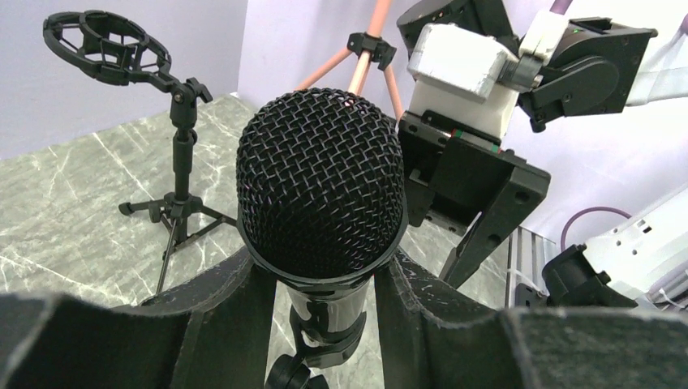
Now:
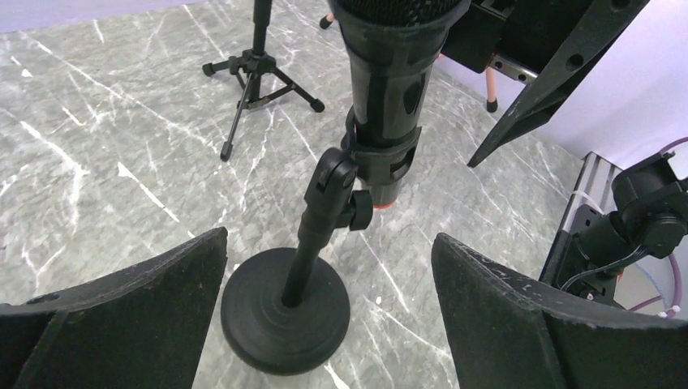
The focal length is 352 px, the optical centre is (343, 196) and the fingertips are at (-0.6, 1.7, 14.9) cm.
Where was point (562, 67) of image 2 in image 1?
[484, 245]
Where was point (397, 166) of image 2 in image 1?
[348, 351]
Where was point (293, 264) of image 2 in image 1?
out of view
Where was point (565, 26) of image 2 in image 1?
[481, 195]
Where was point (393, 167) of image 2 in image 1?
[345, 354]
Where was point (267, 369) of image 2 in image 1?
out of view
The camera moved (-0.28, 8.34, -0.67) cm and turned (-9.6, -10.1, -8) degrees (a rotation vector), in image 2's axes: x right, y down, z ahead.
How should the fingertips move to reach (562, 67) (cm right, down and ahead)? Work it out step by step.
In image 1: (484, 245)
Lens distortion: small
With the camera's turn undone = (484, 245) rotated by (9.6, 10.1, 8) degrees = (554, 213)
Shift in y = 213 - 67 = 146 px
Pixels from centre = 213 - 196 = 17 px
Depth = (focal length * move down - pixels from centre * move ahead) / shift = (352 * 8.34 - 17 * (-0.67)) / 146 = (2935.68 - (-11.39)) / 146 = 2947.07 / 146 = 20.2 cm
Right of the camera ~ 12.8 cm
Down from the camera ~ -7.5 cm
From the fingertips = (right, down, depth) - fingertips = (12.8, -7.5, 20.2) - (-0.6, 1.7, 14.9) = (13.4, -9.2, 5.3) cm
Between the fingers? no
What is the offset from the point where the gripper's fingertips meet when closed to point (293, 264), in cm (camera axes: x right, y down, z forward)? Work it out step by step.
In image 1: out of view, so can't triangulate
Depth by eye ~ 26.2 cm
Right of the camera = (x - centre x) * depth / focal length = (293 - 343) * 26.2 / 352 = -3.7 cm
Down from the camera = (y - centre y) * depth / focal length = (264 - 196) * 26.2 / 352 = 5.1 cm
From the fingertips = (right, down, depth) - fingertips = (-3.7, 5.1, 26.2) - (-0.6, 1.7, 14.9) = (-3.1, 3.4, 11.3) cm
Between the fingers? no
